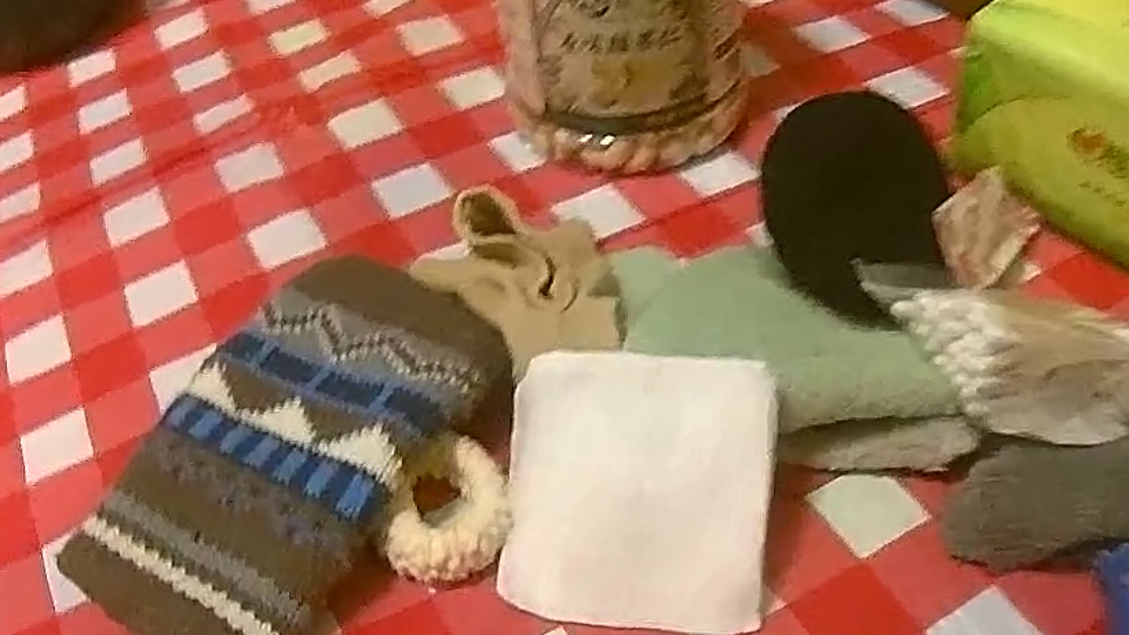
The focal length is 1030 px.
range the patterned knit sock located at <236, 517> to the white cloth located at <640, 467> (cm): 11.5
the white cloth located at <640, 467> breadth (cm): 7.3
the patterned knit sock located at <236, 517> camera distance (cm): 26.8
